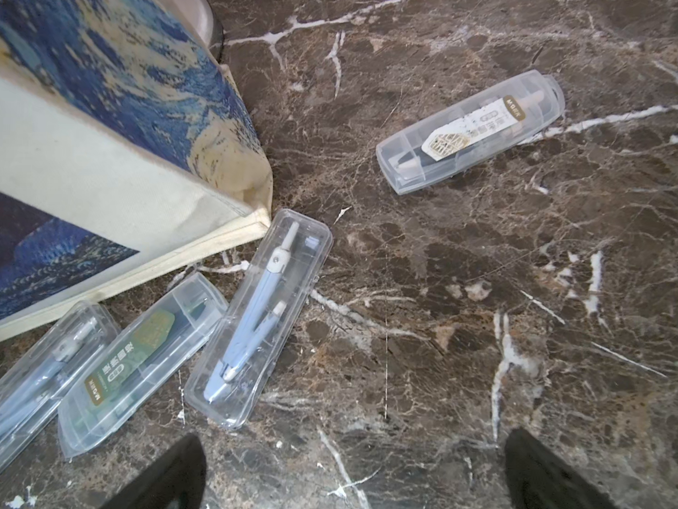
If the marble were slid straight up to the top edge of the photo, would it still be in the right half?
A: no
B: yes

B

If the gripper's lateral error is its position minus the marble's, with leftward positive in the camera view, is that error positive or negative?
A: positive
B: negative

A

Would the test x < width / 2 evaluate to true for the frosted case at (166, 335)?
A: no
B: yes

B

